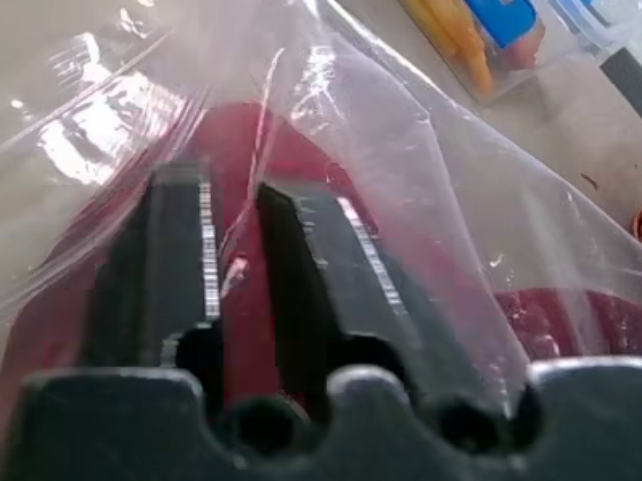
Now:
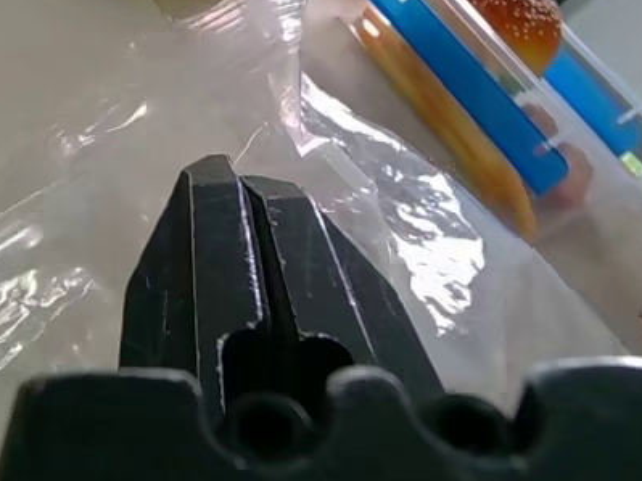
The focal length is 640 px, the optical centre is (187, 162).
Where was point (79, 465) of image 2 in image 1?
on the gripper
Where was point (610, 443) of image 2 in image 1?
on the gripper
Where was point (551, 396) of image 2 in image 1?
on the gripper
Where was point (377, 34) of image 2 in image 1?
out of view
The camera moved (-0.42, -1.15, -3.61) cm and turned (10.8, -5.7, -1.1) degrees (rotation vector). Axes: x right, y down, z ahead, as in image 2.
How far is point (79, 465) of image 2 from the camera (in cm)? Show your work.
Same point in image 1: it moves with the camera, so can't triangulate
Depth ≈ 5.2 cm
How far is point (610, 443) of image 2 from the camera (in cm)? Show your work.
Same point in image 1: it moves with the camera, so can't triangulate
Depth ≈ 5.2 cm
